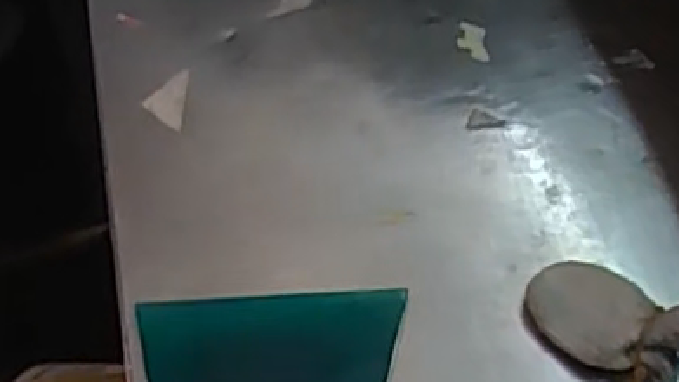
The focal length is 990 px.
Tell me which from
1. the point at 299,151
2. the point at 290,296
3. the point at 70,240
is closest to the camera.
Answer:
the point at 290,296

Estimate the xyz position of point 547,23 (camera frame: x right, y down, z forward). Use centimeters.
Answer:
(8.7, -7.0, 40.4)

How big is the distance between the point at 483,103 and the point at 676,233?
0.086m

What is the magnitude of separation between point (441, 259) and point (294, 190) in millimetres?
59

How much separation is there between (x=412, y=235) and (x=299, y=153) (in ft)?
0.179

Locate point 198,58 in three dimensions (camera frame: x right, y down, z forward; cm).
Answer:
(-5.6, -5.3, 39.6)

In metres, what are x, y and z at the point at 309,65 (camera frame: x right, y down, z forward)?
(-0.012, -0.051, 0.395)

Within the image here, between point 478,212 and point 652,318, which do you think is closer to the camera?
point 652,318

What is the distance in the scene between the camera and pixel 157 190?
35.6 centimetres

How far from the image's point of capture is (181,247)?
1.128 feet

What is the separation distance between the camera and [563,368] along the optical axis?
0.316m

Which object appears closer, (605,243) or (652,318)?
(652,318)

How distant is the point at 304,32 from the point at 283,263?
0.112 m

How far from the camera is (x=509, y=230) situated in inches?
13.49

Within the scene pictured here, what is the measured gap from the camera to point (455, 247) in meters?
0.340

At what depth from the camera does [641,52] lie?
38.7 centimetres

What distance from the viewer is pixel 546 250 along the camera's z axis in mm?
337

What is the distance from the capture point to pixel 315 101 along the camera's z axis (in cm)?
38.4

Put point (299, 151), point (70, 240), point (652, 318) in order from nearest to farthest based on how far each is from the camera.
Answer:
point (652, 318) < point (299, 151) < point (70, 240)

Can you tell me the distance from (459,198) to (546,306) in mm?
54

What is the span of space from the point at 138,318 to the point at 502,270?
12.2cm

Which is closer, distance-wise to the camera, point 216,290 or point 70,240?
point 216,290

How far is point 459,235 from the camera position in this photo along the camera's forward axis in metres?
0.343
